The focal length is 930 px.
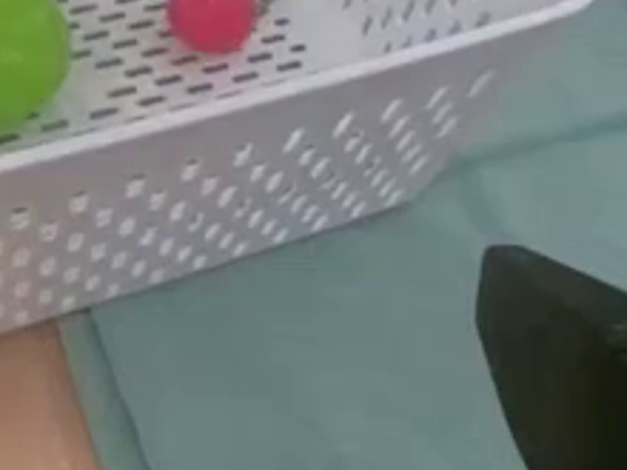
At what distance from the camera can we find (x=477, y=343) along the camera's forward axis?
0.24 metres

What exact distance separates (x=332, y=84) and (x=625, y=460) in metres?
0.09

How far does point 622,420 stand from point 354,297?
0.15 m

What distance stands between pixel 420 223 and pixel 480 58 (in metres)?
0.08

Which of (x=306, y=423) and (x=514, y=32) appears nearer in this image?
(x=514, y=32)

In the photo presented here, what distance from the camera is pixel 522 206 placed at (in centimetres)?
26.7

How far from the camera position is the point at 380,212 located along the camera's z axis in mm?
254

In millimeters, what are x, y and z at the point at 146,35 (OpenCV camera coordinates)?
(-49, -59, 268)

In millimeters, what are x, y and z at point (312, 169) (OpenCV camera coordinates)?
(-1, -14, 199)

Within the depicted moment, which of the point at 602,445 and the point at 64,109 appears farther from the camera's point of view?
the point at 64,109

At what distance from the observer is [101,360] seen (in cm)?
21.6

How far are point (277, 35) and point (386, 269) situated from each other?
82 mm

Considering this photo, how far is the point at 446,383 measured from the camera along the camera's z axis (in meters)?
0.23

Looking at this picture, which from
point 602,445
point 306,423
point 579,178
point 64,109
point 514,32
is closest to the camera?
point 602,445

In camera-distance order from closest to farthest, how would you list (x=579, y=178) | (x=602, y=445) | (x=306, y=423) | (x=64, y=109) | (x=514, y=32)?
(x=602, y=445)
(x=514, y=32)
(x=306, y=423)
(x=64, y=109)
(x=579, y=178)

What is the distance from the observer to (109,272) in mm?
203

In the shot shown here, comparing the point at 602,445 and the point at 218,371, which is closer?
the point at 602,445

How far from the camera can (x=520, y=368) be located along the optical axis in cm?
10.5

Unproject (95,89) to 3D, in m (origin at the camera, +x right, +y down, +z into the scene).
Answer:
(-0.061, -0.041, 0.254)

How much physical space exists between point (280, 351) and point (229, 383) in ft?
0.05

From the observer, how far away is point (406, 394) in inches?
9.06

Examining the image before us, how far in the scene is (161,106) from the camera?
257 mm

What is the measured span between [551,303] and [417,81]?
91 millimetres
